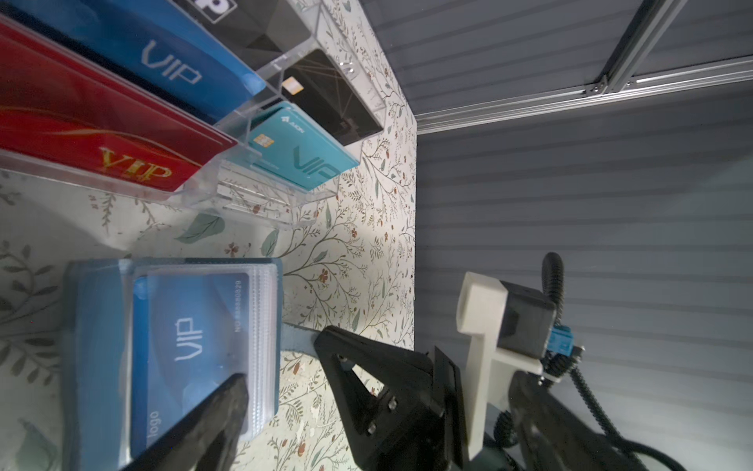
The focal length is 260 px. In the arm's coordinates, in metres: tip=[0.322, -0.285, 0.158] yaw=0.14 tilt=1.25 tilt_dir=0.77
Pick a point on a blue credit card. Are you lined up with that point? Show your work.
Blue credit card: at (187, 346)
Going straight down, the gripper lands at: (175, 354)
Error right in the picture ≈ 0.004 m
Error up in the picture ≈ 0.002 m
Picture right, in the arm's axes = (cos(yaw), sin(yaw)) = (cos(0.14), sin(0.14)) = (0.990, 0.140)
Picture up, in the arm's axes = (-sin(yaw), cos(yaw)) = (-0.140, 0.990)
Move = error right × picture right + error up × picture up = 0.004 × (0.990, 0.140) + 0.002 × (-0.140, 0.990) = (0.004, 0.003) m
Goal = tip + move = (0.322, -0.285) + (0.004, 0.003) = (0.326, -0.282) m
Distance to move = √(0.004² + 0.003²) = 0.005 m
Lined up (within 0.02 m)? 0.005 < 0.02, so yes
